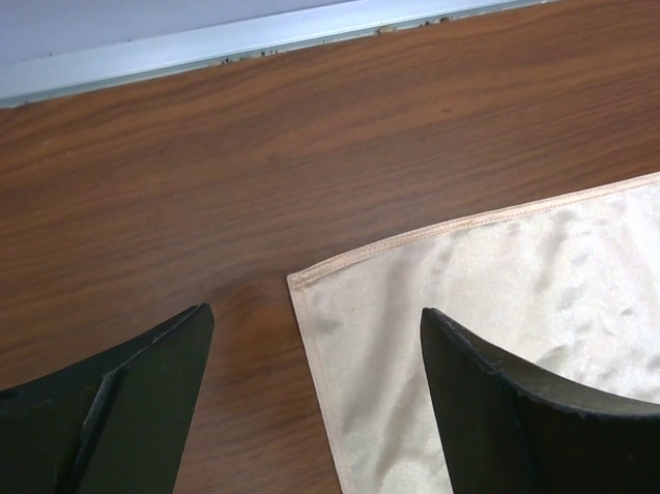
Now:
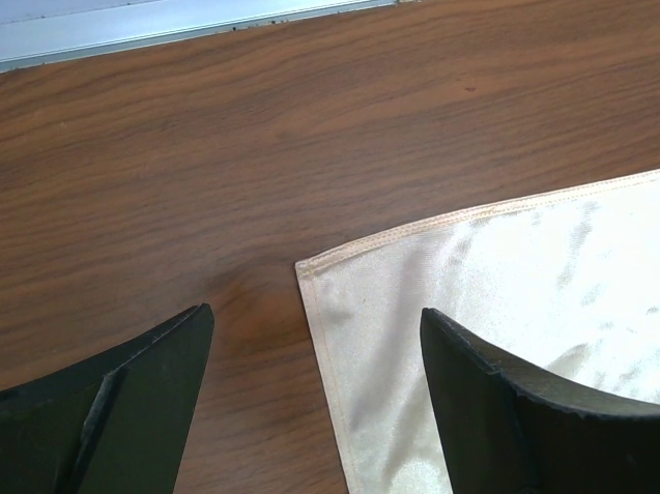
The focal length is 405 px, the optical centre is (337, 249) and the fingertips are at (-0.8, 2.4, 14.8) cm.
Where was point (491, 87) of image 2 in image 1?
[466, 108]
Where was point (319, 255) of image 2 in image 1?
[309, 268]
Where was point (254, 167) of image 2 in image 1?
[247, 187]
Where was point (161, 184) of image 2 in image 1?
[160, 206]
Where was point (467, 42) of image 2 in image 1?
[443, 68]
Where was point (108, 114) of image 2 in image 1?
[111, 142]
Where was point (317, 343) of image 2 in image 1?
[309, 351]
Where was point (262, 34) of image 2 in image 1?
[252, 65]
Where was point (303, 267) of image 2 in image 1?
[294, 280]
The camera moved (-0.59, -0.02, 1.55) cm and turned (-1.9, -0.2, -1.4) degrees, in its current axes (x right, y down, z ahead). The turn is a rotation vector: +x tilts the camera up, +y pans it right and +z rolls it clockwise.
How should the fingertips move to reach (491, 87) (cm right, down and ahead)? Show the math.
In image 1: (466, 108)
Lens distortion: small, but the parallax is too slight for a reliable depth
Depth by eye ≈ 24.3 cm
Right of the camera ≈ 9.4 cm
Down from the camera ≈ -9.8 cm
Offset = (right, down, depth) - fingertips = (9.4, -9.8, 24.3) - (-0.8, 2.4, 14.8) = (10.2, -12.2, 9.5) cm
Between the fingers? no
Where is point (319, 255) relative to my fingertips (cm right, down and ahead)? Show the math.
In image 1: (309, 268)
Lens distortion: small
Corrected for the turn = (309, 268) rotated by (1.9, 0.2, 1.4) degrees = (310, 254)
Shift in x = 310 - 319 = -9 px, too small to triangulate
Depth by eye ≈ 22.3 cm
Right of the camera = (x - centre x) · depth / focal length = (319 - 337) · 22.3 / 405 = -1.0 cm
Down from the camera = (y - centre y) · depth / focal length = (255 - 249) · 22.3 / 405 = 0.3 cm
Offset = (right, down, depth) - fingertips = (-1.0, 0.3, 22.3) - (-0.8, 2.4, 14.8) = (-0.2, -2.1, 7.5) cm
Between the fingers? no
